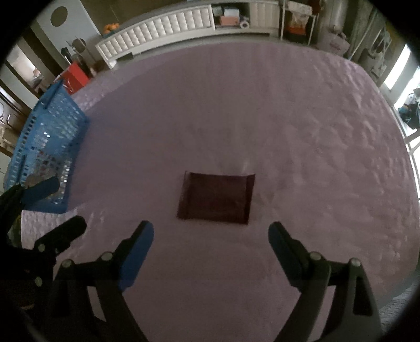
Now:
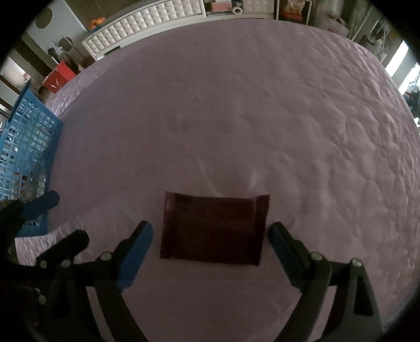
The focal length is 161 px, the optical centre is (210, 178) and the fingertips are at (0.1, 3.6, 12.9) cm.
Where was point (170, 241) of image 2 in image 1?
[185, 206]
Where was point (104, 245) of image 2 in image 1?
[122, 222]
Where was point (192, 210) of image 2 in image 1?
[201, 184]
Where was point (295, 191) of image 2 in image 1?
[275, 175]
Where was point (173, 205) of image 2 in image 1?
[187, 182]
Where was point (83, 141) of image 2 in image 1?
[108, 135]
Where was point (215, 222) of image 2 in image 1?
[216, 192]
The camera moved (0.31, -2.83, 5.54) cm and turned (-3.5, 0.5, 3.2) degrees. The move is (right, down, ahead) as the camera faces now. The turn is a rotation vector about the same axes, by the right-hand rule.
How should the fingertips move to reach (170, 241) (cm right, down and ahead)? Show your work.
Match in image 1: (185, 206)
Lens distortion: too large to triangulate
Depth by eye ≈ 11.6 cm
Right of the camera ≈ -3.1 cm
Down from the camera ≈ 4.9 cm
From the fingertips = (right, down, depth) - fingertips = (-3.1, 4.9, 11.6) - (0.1, 3.6, 12.9) = (-3.2, 1.3, -1.3) cm
Is that point where the fingertips would close? maybe
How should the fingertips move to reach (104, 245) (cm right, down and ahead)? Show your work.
Match in image 1: (122, 222)
Lens distortion: too large to triangulate
Depth by eye ≈ 12.4 cm
Right of the camera ≈ -10.5 cm
Down from the camera ≈ 6.6 cm
From the fingertips = (right, down, depth) - fingertips = (-10.5, 6.6, 12.4) - (0.1, 3.6, 12.9) = (-10.6, 3.0, -0.5) cm
Is that point where the fingertips would close? no
